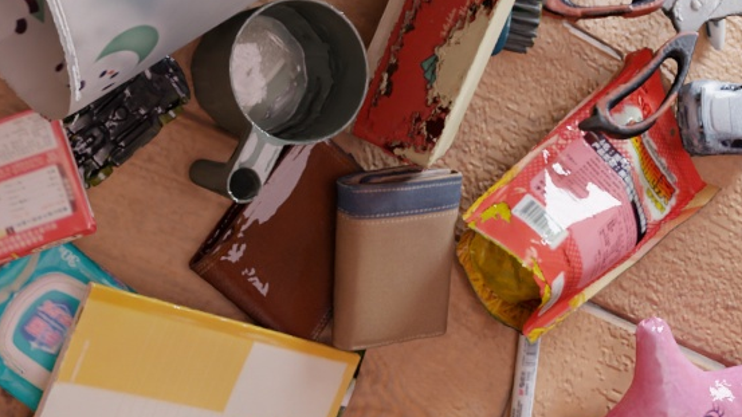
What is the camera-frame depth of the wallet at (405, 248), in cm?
80.1
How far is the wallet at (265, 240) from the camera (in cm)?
79.8
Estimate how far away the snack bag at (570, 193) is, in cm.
86.4
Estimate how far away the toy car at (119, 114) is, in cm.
74.0
